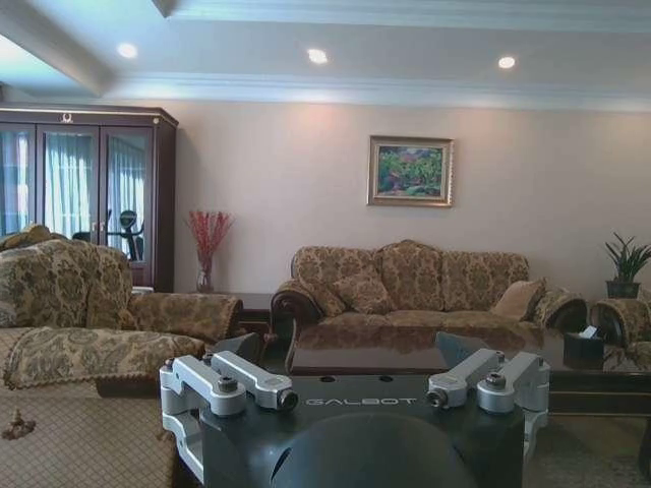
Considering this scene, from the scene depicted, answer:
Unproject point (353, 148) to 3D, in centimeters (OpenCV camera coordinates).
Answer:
(24.3, -95.4, 378.6)

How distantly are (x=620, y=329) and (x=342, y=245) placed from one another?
2.221 meters

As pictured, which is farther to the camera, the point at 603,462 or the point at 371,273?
the point at 371,273

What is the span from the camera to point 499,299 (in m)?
3.445

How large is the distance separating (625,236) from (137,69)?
4865mm

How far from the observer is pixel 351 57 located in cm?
329.6

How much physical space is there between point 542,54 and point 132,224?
362.8 centimetres

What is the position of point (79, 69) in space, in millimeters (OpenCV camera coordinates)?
(-2118, -1541, 3388)

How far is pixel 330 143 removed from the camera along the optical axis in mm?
3782

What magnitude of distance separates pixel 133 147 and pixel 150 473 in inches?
106.72

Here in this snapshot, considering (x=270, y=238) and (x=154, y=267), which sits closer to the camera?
(x=154, y=267)

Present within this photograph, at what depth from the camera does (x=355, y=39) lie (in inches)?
117.25

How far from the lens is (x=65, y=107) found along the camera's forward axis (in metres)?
3.278

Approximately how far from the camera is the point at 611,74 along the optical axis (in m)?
3.478

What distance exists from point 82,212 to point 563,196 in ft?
14.319

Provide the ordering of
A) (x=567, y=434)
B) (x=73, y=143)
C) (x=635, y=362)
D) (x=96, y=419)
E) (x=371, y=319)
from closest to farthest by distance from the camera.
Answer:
1. (x=96, y=419)
2. (x=635, y=362)
3. (x=567, y=434)
4. (x=371, y=319)
5. (x=73, y=143)

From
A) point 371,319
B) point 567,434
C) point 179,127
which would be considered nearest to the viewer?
point 567,434

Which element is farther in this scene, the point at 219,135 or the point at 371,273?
the point at 219,135

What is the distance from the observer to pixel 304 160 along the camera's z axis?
3782mm

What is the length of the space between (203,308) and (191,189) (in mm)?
1800

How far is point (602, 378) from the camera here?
5.575 ft

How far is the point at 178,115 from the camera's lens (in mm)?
3754

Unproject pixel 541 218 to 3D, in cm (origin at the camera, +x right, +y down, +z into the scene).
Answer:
(205.1, -30.5, 382.5)
